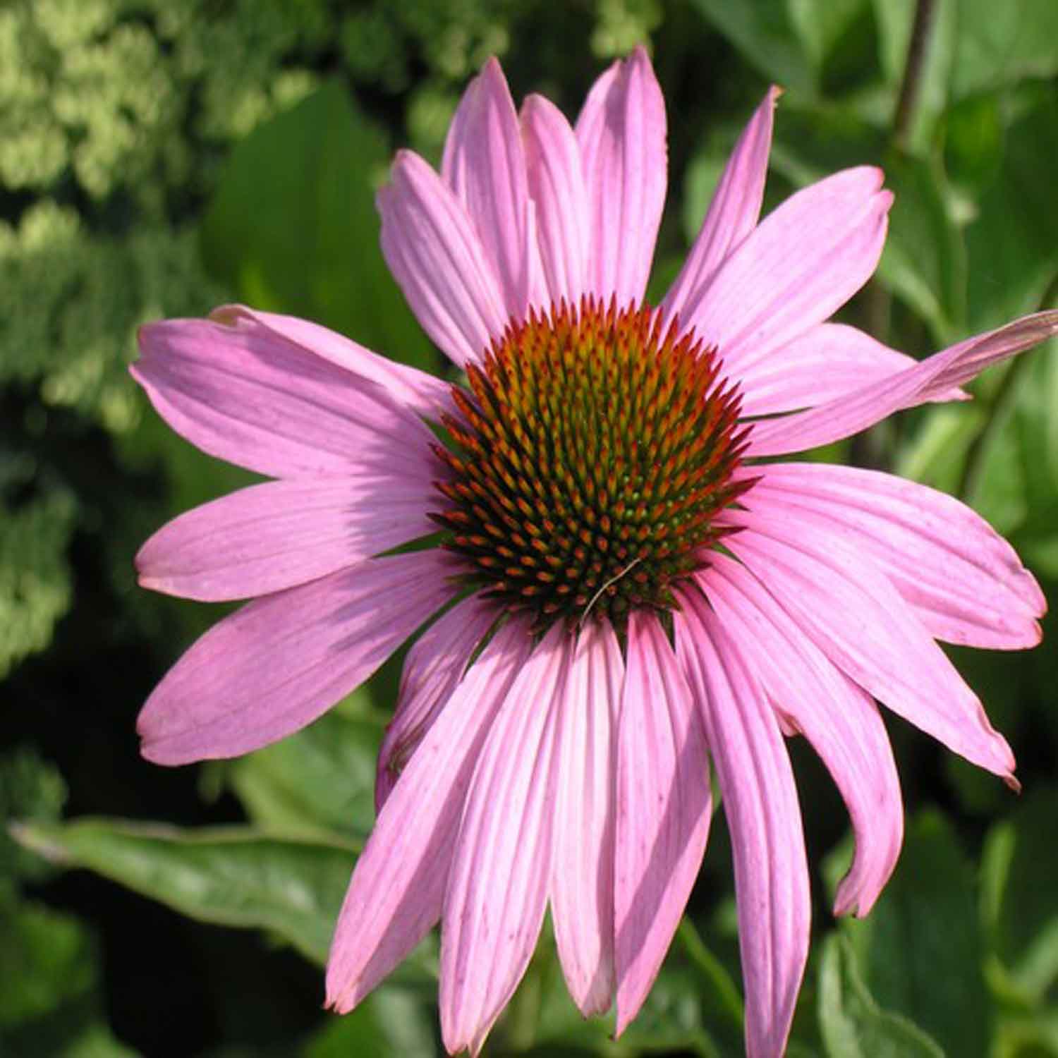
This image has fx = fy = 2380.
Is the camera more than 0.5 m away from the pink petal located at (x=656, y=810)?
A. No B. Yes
A
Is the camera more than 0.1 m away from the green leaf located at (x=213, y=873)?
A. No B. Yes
B
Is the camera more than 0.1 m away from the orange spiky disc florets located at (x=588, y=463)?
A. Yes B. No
A
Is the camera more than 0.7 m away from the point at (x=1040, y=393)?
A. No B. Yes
A
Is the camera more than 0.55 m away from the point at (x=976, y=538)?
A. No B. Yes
A
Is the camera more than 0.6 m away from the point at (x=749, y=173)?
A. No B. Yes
A
